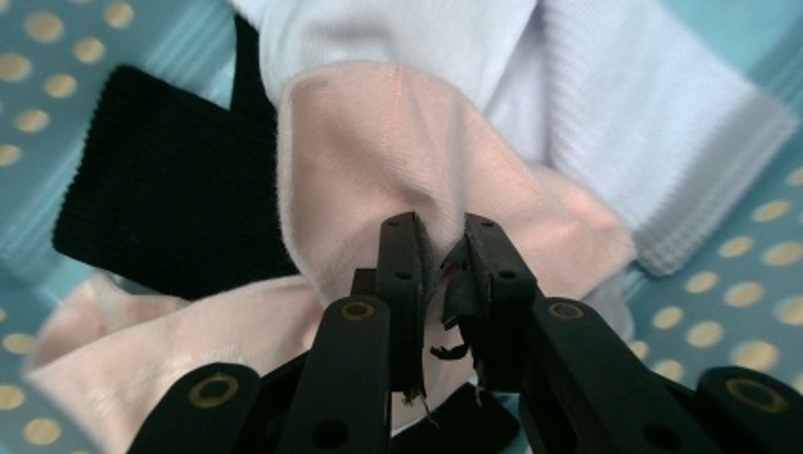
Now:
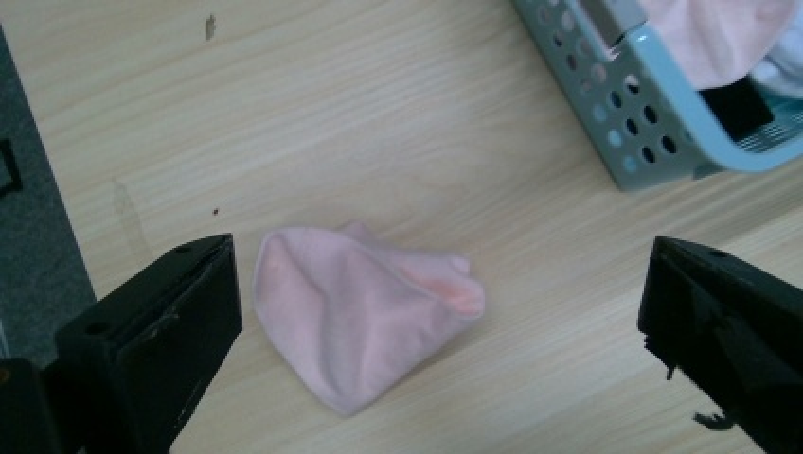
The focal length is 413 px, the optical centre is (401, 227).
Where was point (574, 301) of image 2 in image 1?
out of view
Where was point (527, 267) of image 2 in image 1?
out of view
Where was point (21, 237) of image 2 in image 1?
out of view
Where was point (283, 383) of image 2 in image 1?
out of view
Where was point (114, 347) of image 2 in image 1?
on the gripper
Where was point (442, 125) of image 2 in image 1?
out of view
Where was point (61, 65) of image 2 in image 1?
out of view
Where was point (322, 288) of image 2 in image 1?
out of view
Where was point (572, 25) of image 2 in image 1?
out of view
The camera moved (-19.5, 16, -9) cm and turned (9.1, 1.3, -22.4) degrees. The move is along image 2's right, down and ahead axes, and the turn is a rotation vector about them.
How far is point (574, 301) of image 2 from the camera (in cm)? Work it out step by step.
Match in image 1: out of view, so can't triangulate
Estimated depth ≈ 22.1 cm
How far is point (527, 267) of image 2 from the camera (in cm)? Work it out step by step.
Match in image 1: out of view, so can't triangulate
Estimated depth ≈ 22.3 cm
